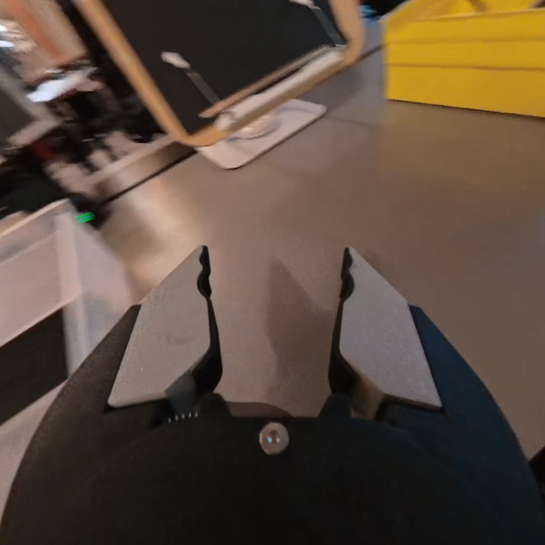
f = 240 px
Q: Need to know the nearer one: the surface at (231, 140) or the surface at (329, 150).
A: surface at (329, 150)
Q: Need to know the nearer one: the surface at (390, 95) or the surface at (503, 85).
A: surface at (503, 85)
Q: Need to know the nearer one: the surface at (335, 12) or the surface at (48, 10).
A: surface at (335, 12)
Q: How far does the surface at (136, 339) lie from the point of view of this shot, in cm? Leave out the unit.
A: 7.7
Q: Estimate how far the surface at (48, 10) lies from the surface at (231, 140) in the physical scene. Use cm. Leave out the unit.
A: 488.9
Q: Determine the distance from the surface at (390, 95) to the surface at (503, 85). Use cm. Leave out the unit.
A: 15.5
